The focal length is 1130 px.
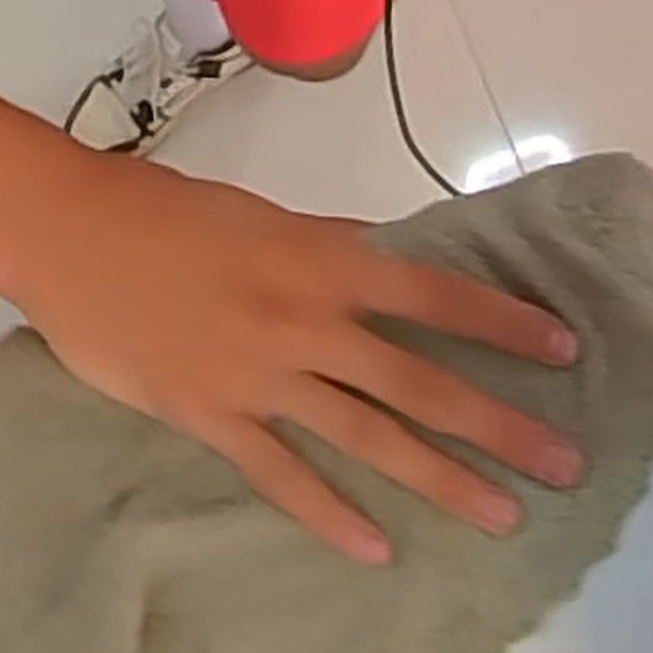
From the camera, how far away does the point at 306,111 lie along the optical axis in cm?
150.2

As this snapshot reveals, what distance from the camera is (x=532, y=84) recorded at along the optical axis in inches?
75.66

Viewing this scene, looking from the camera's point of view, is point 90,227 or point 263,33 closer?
point 90,227

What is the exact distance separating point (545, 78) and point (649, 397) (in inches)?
63.62

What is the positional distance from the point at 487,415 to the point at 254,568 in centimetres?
8.9

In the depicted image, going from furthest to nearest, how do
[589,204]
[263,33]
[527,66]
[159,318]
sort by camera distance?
[527,66] > [263,33] > [589,204] > [159,318]

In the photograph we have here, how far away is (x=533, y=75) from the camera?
1924 mm

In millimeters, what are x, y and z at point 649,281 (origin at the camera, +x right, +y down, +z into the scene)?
(106, -15, 379)

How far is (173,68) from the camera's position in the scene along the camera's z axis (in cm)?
131.3

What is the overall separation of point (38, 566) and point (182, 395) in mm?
75

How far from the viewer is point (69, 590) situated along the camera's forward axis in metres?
0.353

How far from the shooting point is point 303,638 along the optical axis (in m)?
0.362

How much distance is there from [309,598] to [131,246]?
0.412ft

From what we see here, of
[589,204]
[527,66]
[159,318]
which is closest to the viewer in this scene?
[159,318]

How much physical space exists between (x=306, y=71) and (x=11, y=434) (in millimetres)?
525

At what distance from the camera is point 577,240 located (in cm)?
38.6

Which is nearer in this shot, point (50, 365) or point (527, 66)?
point (50, 365)

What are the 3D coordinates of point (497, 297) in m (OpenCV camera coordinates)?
(0.058, -0.010, 0.388)

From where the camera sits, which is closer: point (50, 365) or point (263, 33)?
point (50, 365)

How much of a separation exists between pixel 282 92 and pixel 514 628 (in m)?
1.214

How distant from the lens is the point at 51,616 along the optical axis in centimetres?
35.6

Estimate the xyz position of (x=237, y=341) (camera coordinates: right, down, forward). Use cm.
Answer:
(-2.8, 0.5, 35.5)

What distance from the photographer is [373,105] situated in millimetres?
1472
